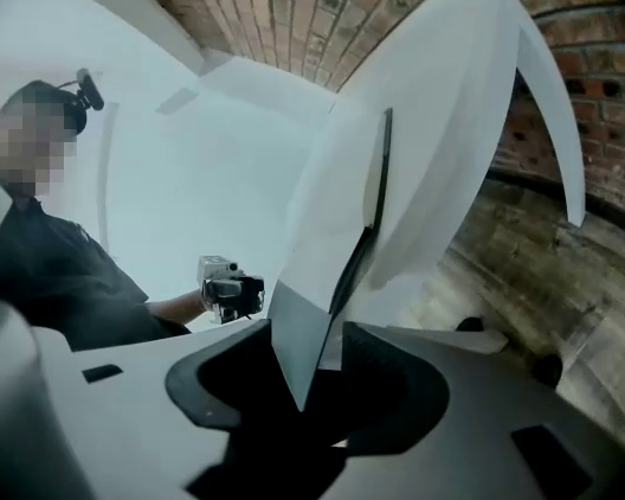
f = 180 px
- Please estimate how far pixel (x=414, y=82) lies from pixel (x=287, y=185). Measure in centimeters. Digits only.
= 83.7
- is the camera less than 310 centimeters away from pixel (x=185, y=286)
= yes
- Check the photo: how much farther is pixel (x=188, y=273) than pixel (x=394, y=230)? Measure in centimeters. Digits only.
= 106.6
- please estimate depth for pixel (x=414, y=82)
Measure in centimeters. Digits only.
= 13.5
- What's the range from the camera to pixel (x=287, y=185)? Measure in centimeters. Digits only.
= 91.6
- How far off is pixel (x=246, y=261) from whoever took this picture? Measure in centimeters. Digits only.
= 113.8
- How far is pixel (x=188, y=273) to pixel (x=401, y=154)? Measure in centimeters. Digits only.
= 148.8
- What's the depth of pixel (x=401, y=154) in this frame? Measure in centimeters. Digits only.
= 13.9
